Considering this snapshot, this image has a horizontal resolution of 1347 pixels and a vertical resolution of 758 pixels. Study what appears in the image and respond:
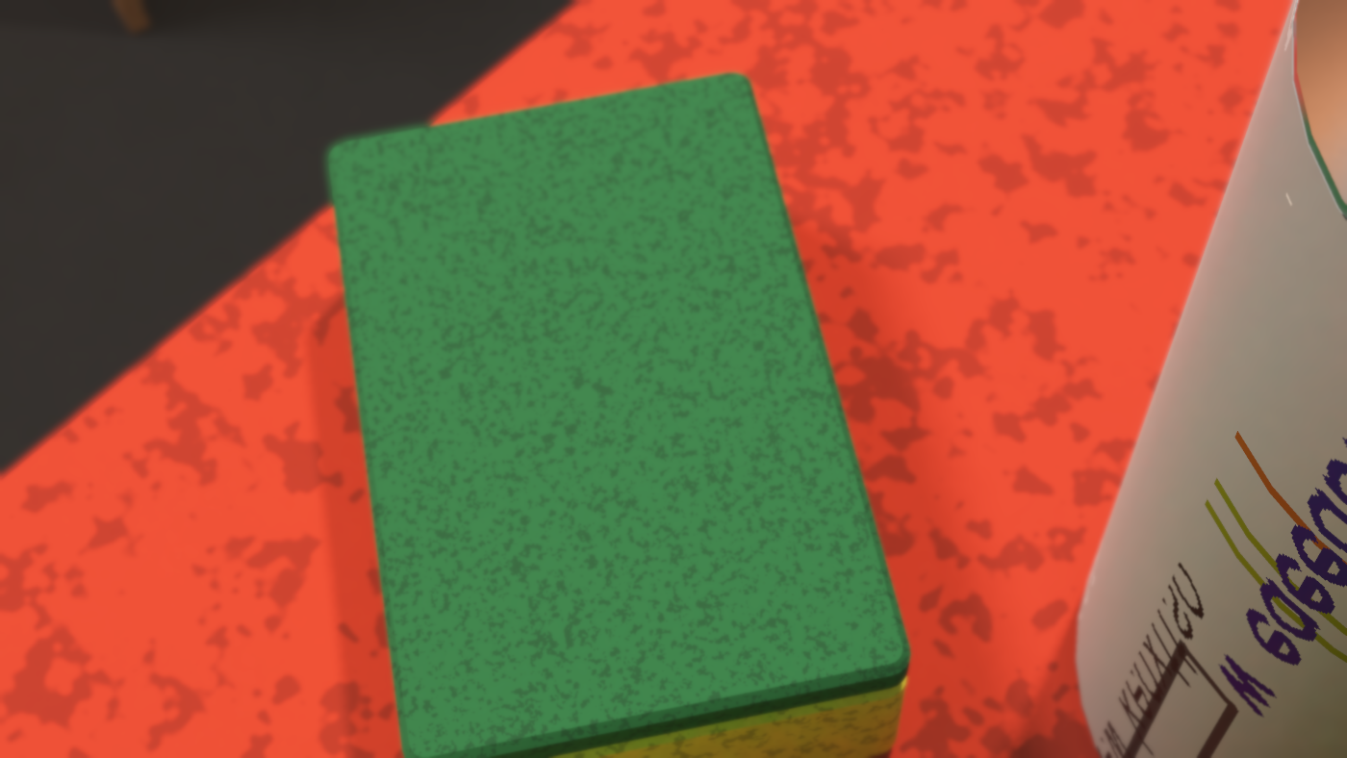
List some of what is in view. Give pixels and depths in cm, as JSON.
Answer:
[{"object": "sponge", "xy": [609, 440], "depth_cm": 22.6}]

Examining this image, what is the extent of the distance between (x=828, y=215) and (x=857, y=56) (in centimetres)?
3.1

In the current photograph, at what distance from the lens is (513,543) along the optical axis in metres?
0.220

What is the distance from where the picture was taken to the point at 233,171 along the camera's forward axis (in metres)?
1.297

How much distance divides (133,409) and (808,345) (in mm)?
99

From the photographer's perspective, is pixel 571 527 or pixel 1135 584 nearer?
pixel 1135 584

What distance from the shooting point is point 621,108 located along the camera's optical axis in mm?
252

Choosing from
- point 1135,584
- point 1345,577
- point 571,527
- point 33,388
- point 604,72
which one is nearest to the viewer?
point 1345,577

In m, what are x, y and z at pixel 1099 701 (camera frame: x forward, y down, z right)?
(0.223, 0.038, 0.051)

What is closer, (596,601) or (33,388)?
(596,601)

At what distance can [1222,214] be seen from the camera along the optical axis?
163 millimetres

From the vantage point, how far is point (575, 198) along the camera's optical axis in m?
0.244

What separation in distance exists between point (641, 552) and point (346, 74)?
1.166 metres

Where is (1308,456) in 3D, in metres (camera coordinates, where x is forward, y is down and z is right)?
(0.150, 0.006, 0.051)

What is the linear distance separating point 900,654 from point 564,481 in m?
0.045

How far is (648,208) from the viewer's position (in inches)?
9.58

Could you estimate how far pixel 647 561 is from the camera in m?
0.218

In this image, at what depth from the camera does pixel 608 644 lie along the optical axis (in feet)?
0.697
